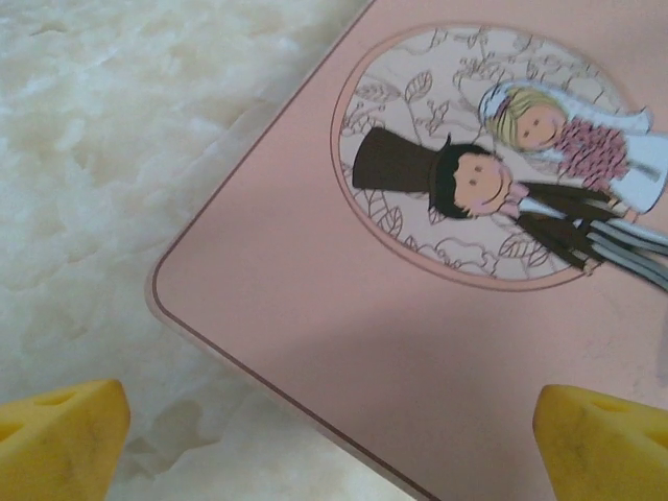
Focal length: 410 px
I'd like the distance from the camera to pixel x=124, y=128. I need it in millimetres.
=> Roughly 268 millimetres.
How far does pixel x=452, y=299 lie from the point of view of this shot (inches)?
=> The camera is 5.1 inches from pixel x=452, y=299.
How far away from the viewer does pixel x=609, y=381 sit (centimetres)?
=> The depth is 11.9 centimetres.
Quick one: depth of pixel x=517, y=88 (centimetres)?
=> 15.8 centimetres, roughly.
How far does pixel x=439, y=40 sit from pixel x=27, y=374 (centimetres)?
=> I'd say 25.9 centimetres.
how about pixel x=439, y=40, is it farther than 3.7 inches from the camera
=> Yes.
